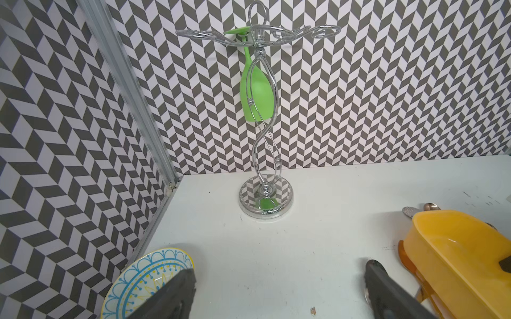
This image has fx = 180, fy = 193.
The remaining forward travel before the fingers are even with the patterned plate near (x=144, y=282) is 5.0 inches.
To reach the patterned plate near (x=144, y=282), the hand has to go left.
